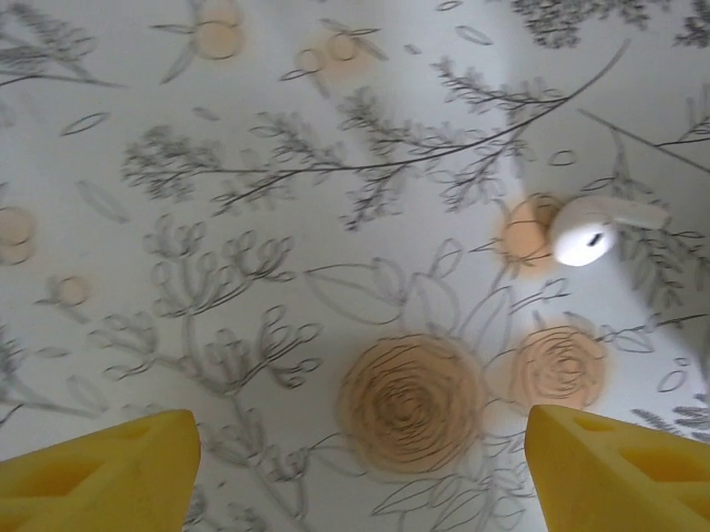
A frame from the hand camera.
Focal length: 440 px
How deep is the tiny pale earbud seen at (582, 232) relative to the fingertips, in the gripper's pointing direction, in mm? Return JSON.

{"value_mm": 26}

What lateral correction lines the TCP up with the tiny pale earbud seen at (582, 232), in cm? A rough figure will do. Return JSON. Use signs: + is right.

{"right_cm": 5}

